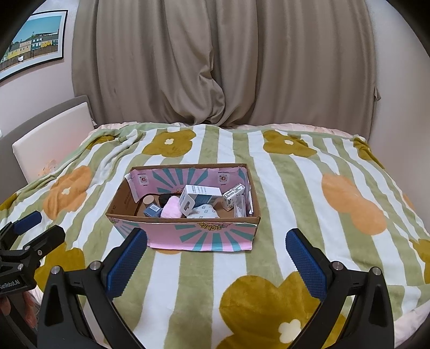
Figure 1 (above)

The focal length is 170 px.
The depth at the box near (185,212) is 0.373m.
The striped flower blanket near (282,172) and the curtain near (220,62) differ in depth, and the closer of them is the striped flower blanket.
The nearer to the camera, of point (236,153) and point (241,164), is point (241,164).
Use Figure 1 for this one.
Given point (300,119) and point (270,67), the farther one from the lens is point (300,119).
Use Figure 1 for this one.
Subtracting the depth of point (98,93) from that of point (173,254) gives -0.577m.
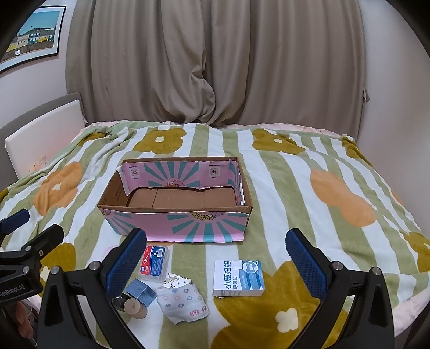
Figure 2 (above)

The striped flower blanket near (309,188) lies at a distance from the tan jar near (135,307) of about 0.511m.
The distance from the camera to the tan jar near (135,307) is 0.193m.
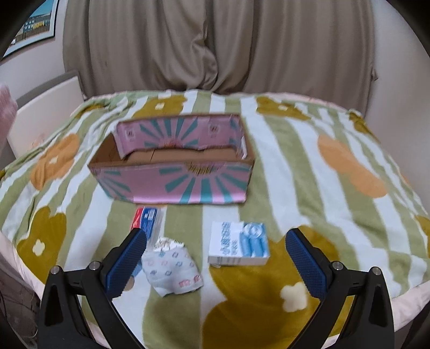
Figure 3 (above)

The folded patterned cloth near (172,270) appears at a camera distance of 0.175m.
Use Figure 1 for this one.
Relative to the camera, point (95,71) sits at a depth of 0.782m.
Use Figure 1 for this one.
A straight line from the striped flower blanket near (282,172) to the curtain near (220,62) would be 0.703m long.
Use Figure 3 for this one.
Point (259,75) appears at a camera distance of 0.826m.
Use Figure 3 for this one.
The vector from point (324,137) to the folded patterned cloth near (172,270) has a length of 0.504m.
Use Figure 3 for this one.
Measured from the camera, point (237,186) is 0.295m away.
